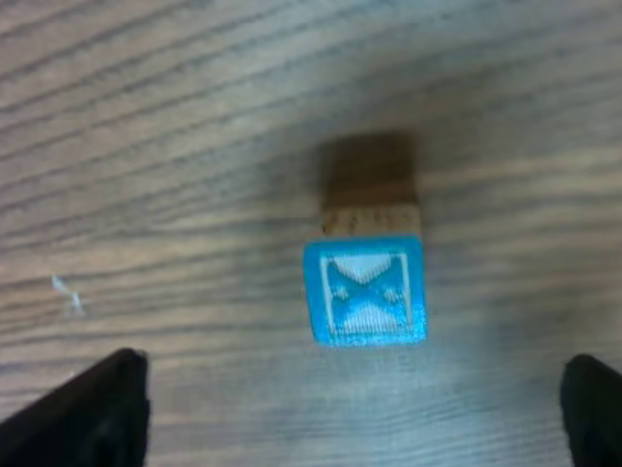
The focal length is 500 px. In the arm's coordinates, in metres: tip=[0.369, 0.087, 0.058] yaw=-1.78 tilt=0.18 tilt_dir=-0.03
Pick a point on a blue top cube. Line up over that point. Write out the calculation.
Blue top cube: pixel (362, 270)
Spot straight below the gripper: (374, 298)
Offset right in the image: about -0.004 m
Offset up in the image: about 0.007 m
Image right, in the arm's axes = (cos(yaw), sin(yaw)) = (cos(-1.78), sin(-1.78)) = (-0.208, -0.978)
Image up, in the arm's axes = (-sin(yaw), cos(yaw)) = (0.978, -0.208)
Move = offset right * image right + offset up * image up = -0.004 * (-0.208, -0.978) + 0.007 * (0.978, -0.208) = (0.008, 0.002) m
New position = tip + move = (0.369, 0.087) + (0.008, 0.002) = (0.377, 0.089) m
Length of the move = sqrt(0.008^2 + 0.002^2) = 0.008 m
Lined up before the move (within 0.02 m)? 0.008 < 0.02, so yes
